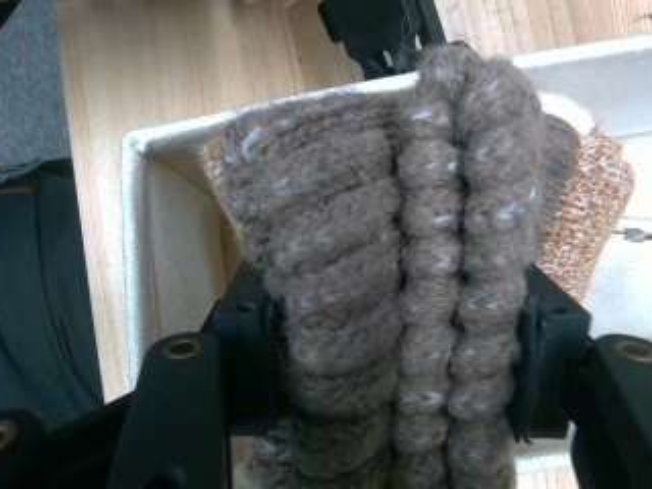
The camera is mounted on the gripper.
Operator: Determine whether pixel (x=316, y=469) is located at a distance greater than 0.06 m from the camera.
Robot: Yes
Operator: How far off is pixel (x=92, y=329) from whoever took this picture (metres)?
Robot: Approximately 0.255 m.
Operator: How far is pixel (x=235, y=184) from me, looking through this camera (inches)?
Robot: 3.1 in or so.
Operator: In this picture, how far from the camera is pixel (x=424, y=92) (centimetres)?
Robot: The depth is 8.2 cm.
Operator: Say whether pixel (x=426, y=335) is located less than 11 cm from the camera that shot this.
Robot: Yes
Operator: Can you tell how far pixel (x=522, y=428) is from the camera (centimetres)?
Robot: Estimated at 8.0 cm.
